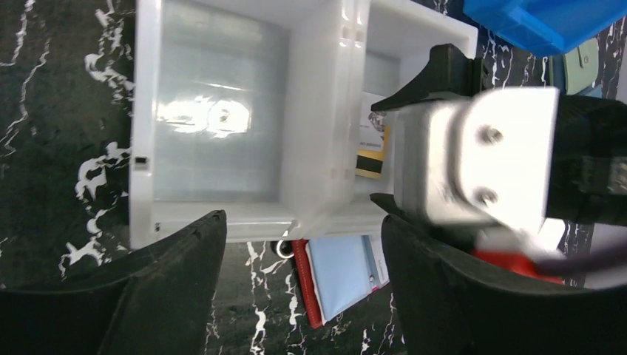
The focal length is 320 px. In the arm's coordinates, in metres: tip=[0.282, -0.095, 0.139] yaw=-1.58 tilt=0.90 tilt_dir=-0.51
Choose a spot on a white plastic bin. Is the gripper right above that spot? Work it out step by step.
White plastic bin: pixel (255, 69)
Going straight down, the gripper lands at: (223, 186)
Gap right in the image ≈ 0.028 m
Gap up in the image ≈ 0.093 m
Image right, in the arm's axes = (cos(yaw), sin(yaw)) = (cos(-1.58), sin(-1.58)) = (-0.009, -1.000)
Image up, in the arm's axes = (-sin(yaw), cos(yaw)) = (1.000, -0.009)
Move = gap right × image right + gap up × image up = 0.028 × (-0.009, -1.000) + 0.093 × (1.000, -0.009) = (0.093, -0.029) m
New position = tip + move = (0.282, -0.095) + (0.093, -0.029) = (0.375, -0.124) m
Distance to move = √(0.093² + (-0.029)²) = 0.097 m
Lined up (within 0.02 m)? 0.097 ≥ 0.02, so no
